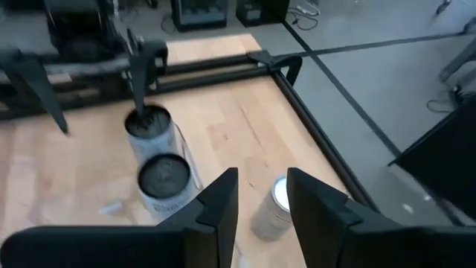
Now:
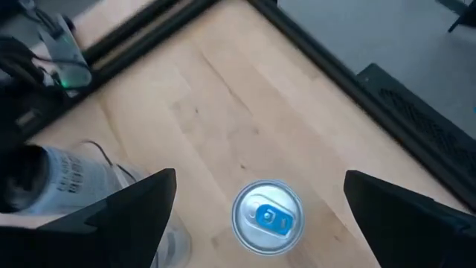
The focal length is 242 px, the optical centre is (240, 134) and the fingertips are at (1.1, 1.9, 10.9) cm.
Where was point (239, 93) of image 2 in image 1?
[258, 136]
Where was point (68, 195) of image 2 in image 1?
[166, 145]
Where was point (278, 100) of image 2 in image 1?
[285, 150]
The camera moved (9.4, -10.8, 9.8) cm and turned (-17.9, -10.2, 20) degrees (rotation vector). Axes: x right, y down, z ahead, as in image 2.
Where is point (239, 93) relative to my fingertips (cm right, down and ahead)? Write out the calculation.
In image 1: (258, 136)
Lens distortion: small
Without the rotation = (258, 136) rotated by (17.9, 10.2, -20) degrees = (290, 43)
Shift in x = 290 − 239 = 51 px
Pixels from centre = 290 − 240 = 50 px
Depth = (focal length × move right − pixels from centre × move ahead) / shift = (242 × 9.4 − 50 × 9.8) / 51 = (2274.8 − 490) / 51 = 1784.8 / 51 = 35.0 cm
Right of the camera = (x − centre x) × depth / focal length = (239 − 240) × 35.0 / 242 = -0.1 cm
Down from the camera = (y − centre y) × depth / focal length = (93 − 134) × 35.0 / 242 = -5.9 cm
From the fingertips = (right, down, depth) − fingertips = (-0.1, -5.9, 35.0) − (1.1, 1.9, 10.9) = (-1.2, -7.8, 24.1) cm
Would the fingertips close on that exact spot? no
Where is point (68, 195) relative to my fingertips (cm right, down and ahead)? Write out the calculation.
In image 1: (166, 145)
Lens distortion: small
Without the rotation = (166, 145) rotated by (17.9, 10.2, -20) degrees = (205, 88)
Shift in x = 205 − 68 = 137 px
Pixels from centre = 205 − 240 = -35 px
Depth = (focal length × move right − pixels from centre × move ahead) / shift = (242 × 9.4 − (-35) × 9.8) / 137 = (2274.8 − (-343)) / 137 = 2617.8 / 137 = 19.1 cm
Right of the camera = (x − centre x) × depth / focal length = (68 − 240) × 19.1 / 242 = -13.6 cm
Down from the camera = (y − centre y) × depth / focal length = (195 − 134) × 19.1 / 242 = 4.8 cm
From the fingertips = (right, down, depth) − fingertips = (-13.6, 4.8, 19.1) − (1.1, 1.9, 10.9) = (-14.7, 2.9, 8.2) cm
Would the fingertips close on that exact spot? no
